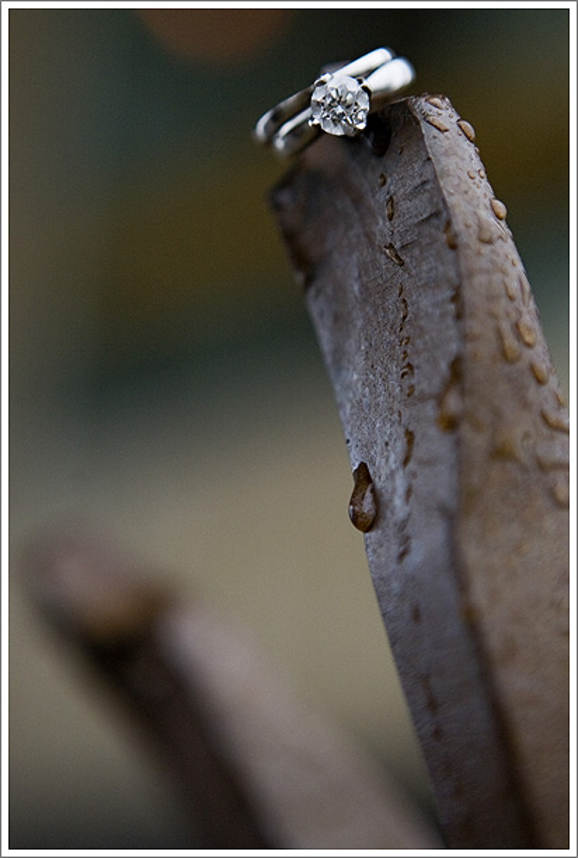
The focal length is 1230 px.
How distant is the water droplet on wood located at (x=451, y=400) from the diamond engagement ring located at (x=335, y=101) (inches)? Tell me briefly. Just about 1.7 in.
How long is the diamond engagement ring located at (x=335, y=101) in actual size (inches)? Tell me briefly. Roughly 0.8 in.
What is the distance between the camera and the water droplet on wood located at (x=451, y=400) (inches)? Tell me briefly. About 5.1 in.
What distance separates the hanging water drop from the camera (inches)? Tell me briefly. Roughly 5.6 in.
